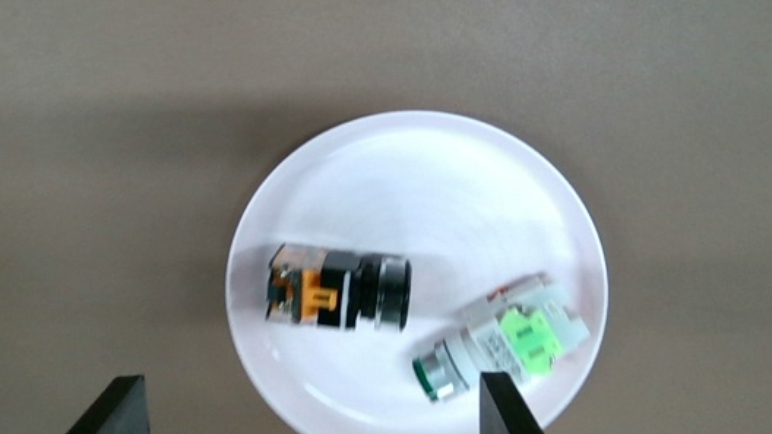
Where does the plate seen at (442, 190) sit laterally compared with the fingertips? A rough figure will do. Use a full sentence. Measured sideways from the fingers, the position of the plate is 6 centimeters right.
I'd like to know the vertical offset, gripper frame, from my fingers' line to the plate. A rough figure will do. Use a full sentence. On the wrist cam picture, the plate is away from where the fingers aim, vertically, by 4 centimeters up.
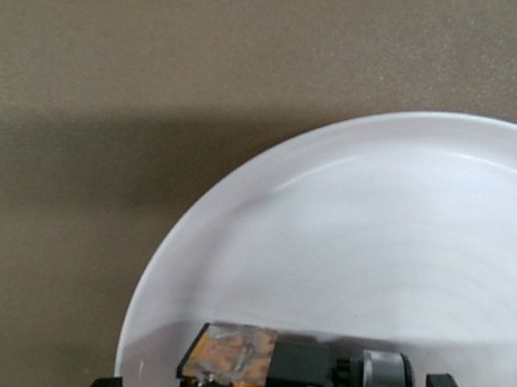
Where does the pale plate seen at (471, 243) sit laterally compared with the fingertips? A rough figure will do. Use a full sentence. Measured sideways from the fingers, the position of the pale plate is 6 centimeters right.
I'd like to know the vertical offset, gripper frame, from my fingers' line to the pale plate. A rough figure will do. Use a full sentence. On the wrist cam picture, the pale plate is away from where the fingers aim, vertically, by 5 centimeters up.
